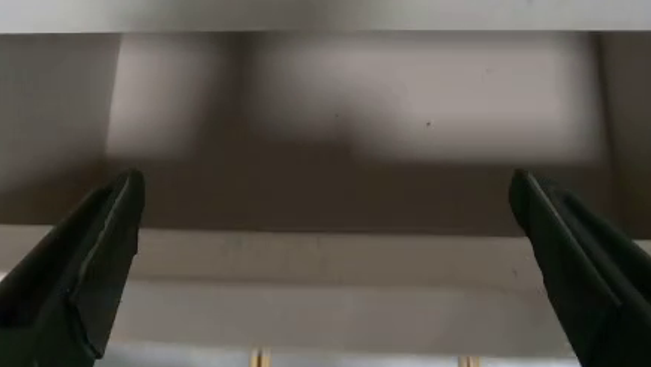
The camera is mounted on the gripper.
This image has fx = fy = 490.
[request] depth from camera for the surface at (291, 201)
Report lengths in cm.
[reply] 30.8
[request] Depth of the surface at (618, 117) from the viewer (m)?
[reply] 0.306
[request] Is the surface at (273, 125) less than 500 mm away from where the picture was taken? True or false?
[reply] True.
